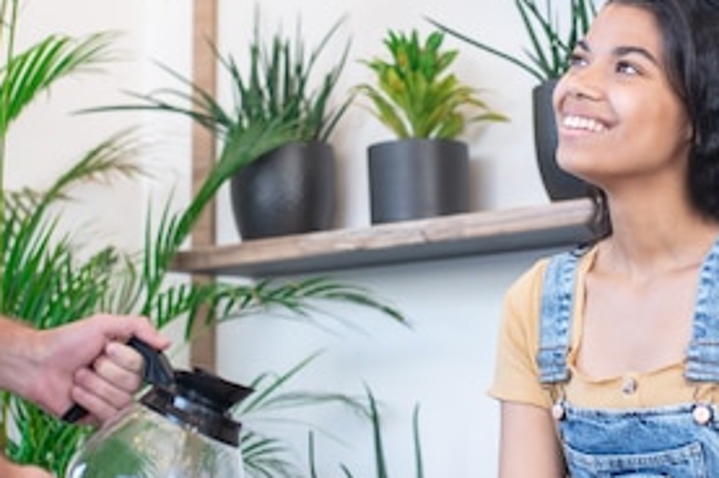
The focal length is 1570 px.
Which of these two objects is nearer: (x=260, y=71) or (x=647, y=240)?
(x=647, y=240)

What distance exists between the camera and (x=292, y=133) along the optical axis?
3.13m

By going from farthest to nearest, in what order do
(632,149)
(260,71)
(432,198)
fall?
(260,71) → (432,198) → (632,149)

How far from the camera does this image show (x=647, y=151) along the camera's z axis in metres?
1.74

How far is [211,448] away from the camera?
1.19 meters

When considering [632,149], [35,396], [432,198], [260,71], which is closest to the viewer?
[35,396]

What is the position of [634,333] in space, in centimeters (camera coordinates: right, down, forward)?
(30, 10, 169)

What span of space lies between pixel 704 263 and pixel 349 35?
5.81 ft

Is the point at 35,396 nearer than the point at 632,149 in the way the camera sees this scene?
Yes

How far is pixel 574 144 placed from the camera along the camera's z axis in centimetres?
176

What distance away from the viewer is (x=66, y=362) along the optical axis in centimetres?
141

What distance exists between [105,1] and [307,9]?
1.70ft

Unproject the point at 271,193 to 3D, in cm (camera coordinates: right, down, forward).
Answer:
(-18, -9, 314)

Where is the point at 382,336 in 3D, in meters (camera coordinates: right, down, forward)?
(0.05, 0.20, 3.22)

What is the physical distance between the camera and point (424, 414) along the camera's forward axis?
10.3 ft

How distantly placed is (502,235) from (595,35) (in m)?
0.92

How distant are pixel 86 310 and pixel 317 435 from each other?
0.66 meters

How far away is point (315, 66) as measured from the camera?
3.39 meters

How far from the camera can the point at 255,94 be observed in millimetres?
3179

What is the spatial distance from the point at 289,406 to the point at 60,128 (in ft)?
2.61

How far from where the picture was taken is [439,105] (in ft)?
9.76

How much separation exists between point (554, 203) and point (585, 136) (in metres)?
0.90

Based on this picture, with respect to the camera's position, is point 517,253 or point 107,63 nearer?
point 517,253
